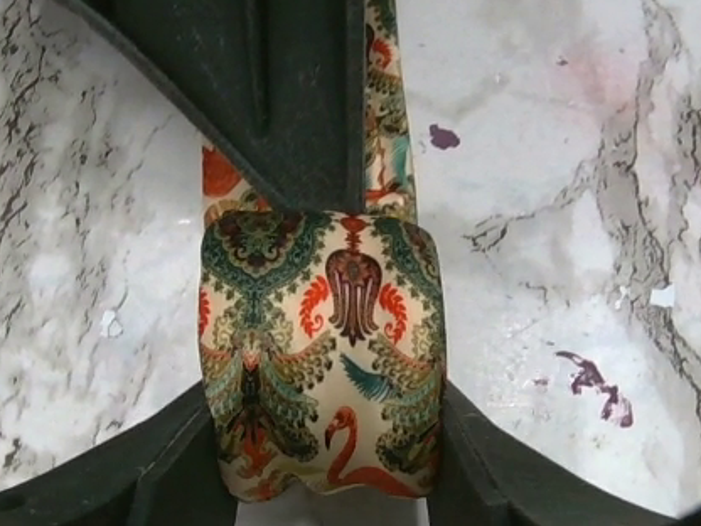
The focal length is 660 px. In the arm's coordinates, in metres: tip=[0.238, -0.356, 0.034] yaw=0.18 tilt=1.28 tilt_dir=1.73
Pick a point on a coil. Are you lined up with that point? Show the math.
Coil: pixel (319, 351)
Spot straight below the gripper: (328, 391)
Gap right in the image ≈ -0.002 m
Gap up in the image ≈ -0.004 m
Image right, in the arm's axes = (cos(yaw), sin(yaw)) = (cos(0.18), sin(0.18)) = (0.984, 0.179)
Image up, in the arm's axes = (-sin(yaw), cos(yaw)) = (-0.179, 0.984)
Move = gap right × image right + gap up × image up = -0.002 × (0.984, 0.179) + (-0.004) × (-0.179, 0.984) = (-0.001, -0.004) m
New position = tip + move = (0.238, -0.356) + (-0.001, -0.004) = (0.237, -0.360) m
Distance to move = √((-0.001)² + (-0.004)²) = 0.004 m
Lined up (within 0.02 m)? 0.004 < 0.02, so yes
